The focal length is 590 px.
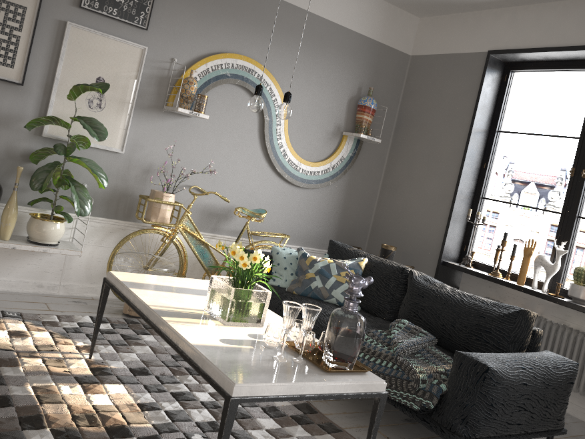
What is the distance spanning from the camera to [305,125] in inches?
205

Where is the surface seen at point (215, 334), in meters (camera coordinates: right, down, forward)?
(-0.32, 0.48, 2.48)

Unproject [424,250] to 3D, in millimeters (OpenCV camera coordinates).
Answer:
(1173, 273, 5266)

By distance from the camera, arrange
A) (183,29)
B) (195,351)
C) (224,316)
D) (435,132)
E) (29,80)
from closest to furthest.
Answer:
(195,351), (224,316), (29,80), (183,29), (435,132)

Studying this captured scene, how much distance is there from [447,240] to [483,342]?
5.88 ft

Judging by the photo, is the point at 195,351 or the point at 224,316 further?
the point at 224,316

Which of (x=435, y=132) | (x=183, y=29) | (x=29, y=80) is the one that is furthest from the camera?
(x=435, y=132)

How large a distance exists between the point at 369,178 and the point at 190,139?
6.31 ft

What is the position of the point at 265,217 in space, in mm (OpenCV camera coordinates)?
(-239, -17, 5158)

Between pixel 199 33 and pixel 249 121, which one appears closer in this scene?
pixel 199 33

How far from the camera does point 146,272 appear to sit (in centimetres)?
399

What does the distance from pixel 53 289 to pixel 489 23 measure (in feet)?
13.5

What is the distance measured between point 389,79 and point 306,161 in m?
1.24

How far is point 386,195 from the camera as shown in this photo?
5743 mm

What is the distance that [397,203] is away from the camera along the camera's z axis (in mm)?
5613

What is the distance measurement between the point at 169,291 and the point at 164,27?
2.25 metres

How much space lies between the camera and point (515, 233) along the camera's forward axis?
1556 inches

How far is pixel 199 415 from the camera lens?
285 cm

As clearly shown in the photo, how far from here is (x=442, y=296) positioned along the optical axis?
366cm

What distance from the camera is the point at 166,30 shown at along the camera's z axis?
4.35 meters

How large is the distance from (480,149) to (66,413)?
3.88m

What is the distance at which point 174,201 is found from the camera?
4.41 metres

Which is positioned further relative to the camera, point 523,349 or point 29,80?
point 29,80
